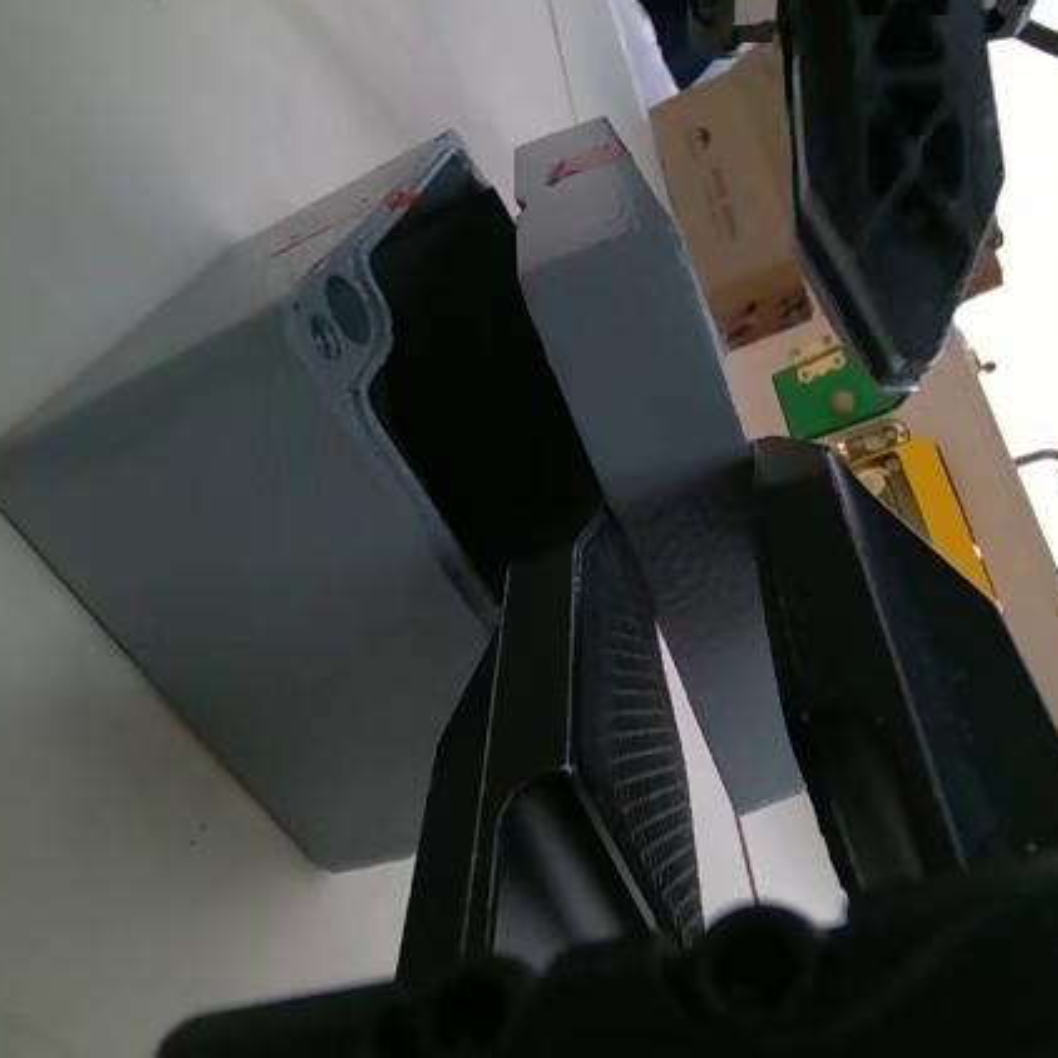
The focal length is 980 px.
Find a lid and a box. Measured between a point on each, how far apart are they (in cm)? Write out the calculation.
Lid: pixel (635, 359), depth ≈ 8.7 cm
Box: pixel (221, 505), depth ≈ 9.8 cm
Offset in the image plane ≈ 4.3 cm
Depth offset = 9.8 - 8.7 = 1.1 cm
Total distance = sqrt(offset in the image plane^2 + depth offset^2) = sqrt(4.3^2 + 1.1^2) = 4.4 cm
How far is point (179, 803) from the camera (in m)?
0.11
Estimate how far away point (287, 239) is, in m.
0.12
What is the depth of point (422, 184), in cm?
12.5
